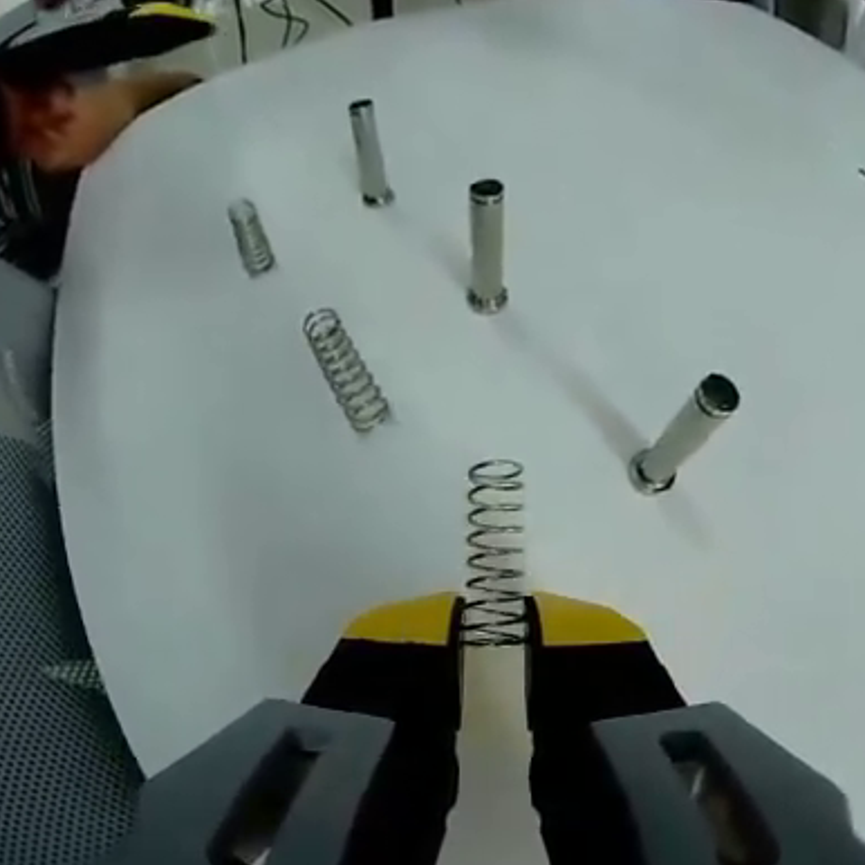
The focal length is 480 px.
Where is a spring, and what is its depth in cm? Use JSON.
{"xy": [494, 523], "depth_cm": 15.1}
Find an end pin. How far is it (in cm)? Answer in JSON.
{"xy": [682, 435], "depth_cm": 12.5}
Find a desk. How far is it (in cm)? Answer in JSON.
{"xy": [819, 198], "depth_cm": 25.0}
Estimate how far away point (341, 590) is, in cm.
13.9
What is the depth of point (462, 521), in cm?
15.1
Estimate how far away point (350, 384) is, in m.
0.178
